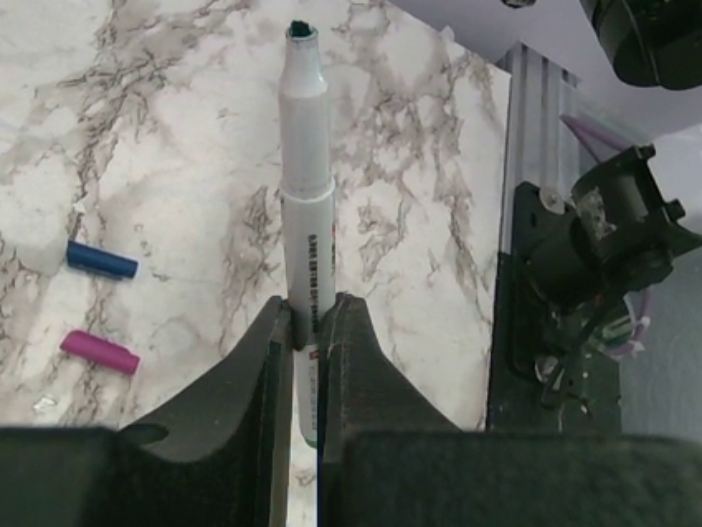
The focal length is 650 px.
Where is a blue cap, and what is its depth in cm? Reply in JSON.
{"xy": [83, 256], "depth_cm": 37.4}
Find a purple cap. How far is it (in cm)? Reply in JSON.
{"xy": [80, 342], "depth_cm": 35.0}
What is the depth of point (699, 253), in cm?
70.1
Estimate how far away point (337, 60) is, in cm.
58.2
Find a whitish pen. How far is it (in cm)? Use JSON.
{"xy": [308, 185], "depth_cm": 10.6}
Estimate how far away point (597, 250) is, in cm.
46.5
